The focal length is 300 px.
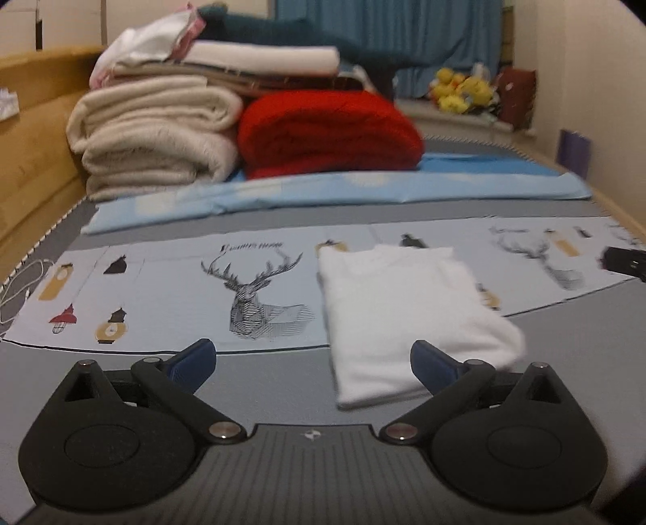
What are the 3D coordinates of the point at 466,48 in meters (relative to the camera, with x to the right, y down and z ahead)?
(1.110, -1.627, 1.540)

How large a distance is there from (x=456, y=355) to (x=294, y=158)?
715mm

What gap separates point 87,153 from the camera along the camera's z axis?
2.297ft

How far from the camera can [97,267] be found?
533mm

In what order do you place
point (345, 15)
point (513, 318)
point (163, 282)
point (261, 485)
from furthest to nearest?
point (345, 15) > point (163, 282) > point (513, 318) > point (261, 485)

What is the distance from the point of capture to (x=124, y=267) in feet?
1.75

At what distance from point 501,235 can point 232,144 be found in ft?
2.54

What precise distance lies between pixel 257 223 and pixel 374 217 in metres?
0.27

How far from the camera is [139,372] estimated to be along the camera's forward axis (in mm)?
81

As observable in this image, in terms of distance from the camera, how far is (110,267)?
53.4 centimetres

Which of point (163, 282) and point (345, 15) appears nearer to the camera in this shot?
point (163, 282)

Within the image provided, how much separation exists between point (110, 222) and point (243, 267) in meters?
0.47

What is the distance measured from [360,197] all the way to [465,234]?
0.898 feet

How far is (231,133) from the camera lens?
81.9cm

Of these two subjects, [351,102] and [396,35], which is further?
[396,35]

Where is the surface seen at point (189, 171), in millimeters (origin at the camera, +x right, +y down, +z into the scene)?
(-369, -287, 791)

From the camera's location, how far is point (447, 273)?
0.44m

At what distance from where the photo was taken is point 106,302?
1.479ft

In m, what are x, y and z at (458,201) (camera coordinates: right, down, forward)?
(0.393, -0.189, 0.748)

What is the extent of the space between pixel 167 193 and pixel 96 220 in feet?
0.76

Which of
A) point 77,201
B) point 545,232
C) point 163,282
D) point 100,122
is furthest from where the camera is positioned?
point 77,201

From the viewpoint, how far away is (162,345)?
15.15 inches

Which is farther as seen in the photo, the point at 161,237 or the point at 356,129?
the point at 356,129
